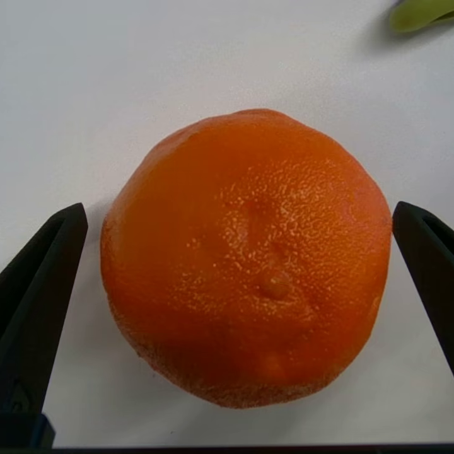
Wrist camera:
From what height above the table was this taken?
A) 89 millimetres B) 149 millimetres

B) 149 millimetres

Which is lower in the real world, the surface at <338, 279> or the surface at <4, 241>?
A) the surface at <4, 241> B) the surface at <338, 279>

A) the surface at <4, 241>

